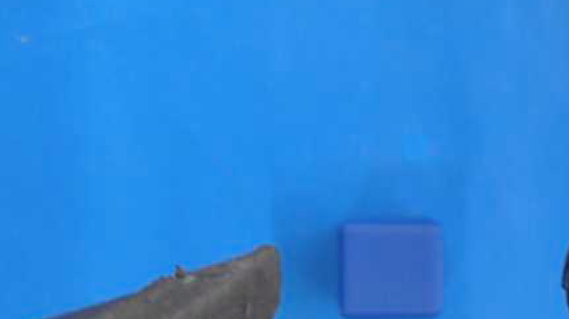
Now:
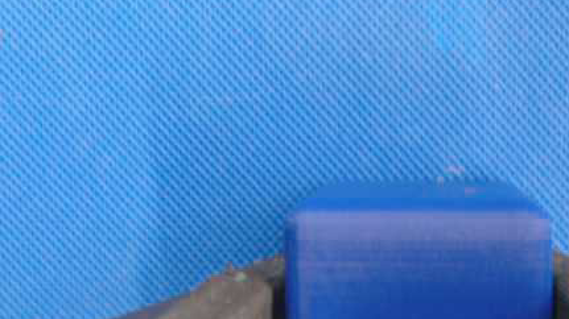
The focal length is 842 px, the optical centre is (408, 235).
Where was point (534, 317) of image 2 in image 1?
moved
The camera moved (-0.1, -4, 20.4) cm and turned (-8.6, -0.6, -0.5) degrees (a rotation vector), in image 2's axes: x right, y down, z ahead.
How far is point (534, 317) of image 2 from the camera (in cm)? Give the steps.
Match in image 1: it moved, so can't triangulate
Depth ~ 13.3 cm
